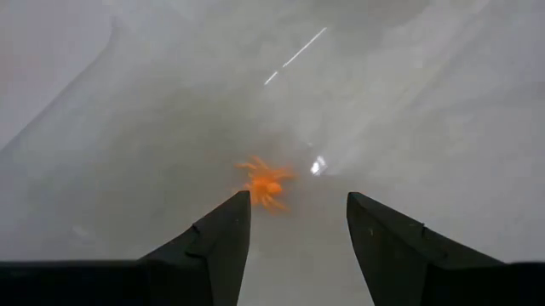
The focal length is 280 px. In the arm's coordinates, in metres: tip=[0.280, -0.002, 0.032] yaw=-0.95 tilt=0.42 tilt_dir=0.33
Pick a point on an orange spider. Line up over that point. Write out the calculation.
Orange spider: at (266, 183)
Where the gripper would land: (284, 194)
Offset right in the image ≈ -0.010 m
Offset up in the image ≈ 0.006 m
Image right, in the arm's axes = (cos(yaw), sin(yaw)) = (cos(-0.95), sin(-0.95)) = (0.582, -0.813)
Image up, in the arm's axes = (-sin(yaw), cos(yaw)) = (0.813, 0.582)
Move = offset right × image right + offset up × image up = -0.010 × (0.582, -0.813) + 0.006 × (0.813, 0.582) = (-0.001, 0.012) m
New position = tip + move = (0.280, -0.002) + (-0.001, 0.012) = (0.279, 0.010) m
Distance to move = √((-0.001)² + 0.012²) = 0.012 m
Already lined up (within 0.02 m)? 0.012 < 0.02, so yes
